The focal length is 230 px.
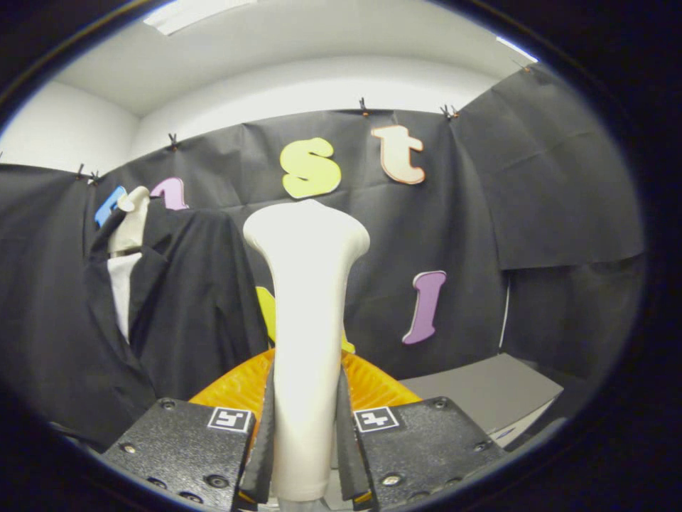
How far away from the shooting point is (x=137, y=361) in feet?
0.715

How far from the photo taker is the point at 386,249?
2.313 ft

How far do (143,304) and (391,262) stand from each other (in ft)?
2.137

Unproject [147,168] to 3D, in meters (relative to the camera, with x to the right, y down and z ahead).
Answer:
(-0.845, -0.465, 0.669)

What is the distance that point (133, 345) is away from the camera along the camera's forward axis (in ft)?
0.733

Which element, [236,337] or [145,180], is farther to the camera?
[145,180]

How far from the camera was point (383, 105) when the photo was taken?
0.720 m

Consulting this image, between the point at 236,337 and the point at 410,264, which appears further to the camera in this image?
the point at 410,264

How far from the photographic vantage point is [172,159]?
0.695 metres

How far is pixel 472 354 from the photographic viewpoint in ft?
2.334

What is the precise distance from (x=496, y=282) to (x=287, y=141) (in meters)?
0.955

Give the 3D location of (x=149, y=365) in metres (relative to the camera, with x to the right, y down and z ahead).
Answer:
(-0.294, 0.202, 0.221)

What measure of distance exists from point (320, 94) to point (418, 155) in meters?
0.503

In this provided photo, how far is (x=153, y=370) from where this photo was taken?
0.220 m

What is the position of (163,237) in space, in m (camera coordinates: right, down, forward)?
(-0.282, -0.037, 0.284)

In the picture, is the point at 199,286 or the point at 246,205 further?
the point at 246,205

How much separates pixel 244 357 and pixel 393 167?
741 mm

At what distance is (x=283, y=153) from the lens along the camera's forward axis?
0.705 meters

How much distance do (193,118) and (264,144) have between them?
0.500 m

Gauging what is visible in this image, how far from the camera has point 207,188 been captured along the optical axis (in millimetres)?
689

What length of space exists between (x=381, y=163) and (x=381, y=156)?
29 mm
